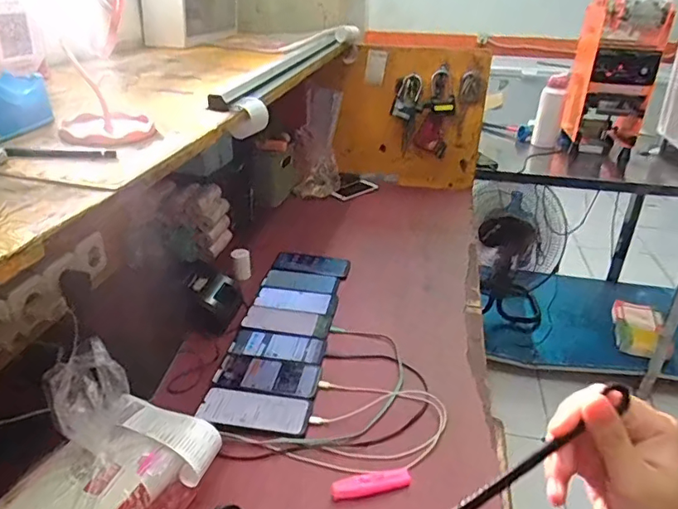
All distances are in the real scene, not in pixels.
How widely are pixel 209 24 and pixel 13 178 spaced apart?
0.986 metres

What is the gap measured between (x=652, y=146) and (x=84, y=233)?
1974 mm

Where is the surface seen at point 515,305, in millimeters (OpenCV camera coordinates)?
(743, 214, 2197)

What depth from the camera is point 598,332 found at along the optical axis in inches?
82.06

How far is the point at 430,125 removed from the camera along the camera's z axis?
158.8 cm

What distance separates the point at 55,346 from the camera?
2.531 feet

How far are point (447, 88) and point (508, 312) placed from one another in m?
1.045

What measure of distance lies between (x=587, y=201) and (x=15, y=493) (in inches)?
88.82

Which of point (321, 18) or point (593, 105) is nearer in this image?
point (321, 18)

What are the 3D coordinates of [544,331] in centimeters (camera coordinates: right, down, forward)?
(82.4, 30.8, 210.2)

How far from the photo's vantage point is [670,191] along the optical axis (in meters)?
1.632

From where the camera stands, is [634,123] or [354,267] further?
[634,123]

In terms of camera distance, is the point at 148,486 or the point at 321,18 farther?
the point at 321,18

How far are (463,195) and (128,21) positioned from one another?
1000mm

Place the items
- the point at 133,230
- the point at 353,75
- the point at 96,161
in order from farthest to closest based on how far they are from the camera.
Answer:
the point at 353,75, the point at 133,230, the point at 96,161

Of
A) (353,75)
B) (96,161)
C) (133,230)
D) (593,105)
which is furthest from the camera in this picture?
(593,105)

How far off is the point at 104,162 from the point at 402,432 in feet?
1.748

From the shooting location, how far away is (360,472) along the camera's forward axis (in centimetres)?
70.0

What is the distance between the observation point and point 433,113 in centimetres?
155.1

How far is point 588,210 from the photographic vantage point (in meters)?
2.297

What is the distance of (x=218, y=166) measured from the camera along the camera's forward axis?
1.269m

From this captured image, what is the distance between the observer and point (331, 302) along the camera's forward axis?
42.76 inches

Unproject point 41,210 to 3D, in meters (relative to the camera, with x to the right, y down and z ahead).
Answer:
(-0.236, -0.035, 0.415)
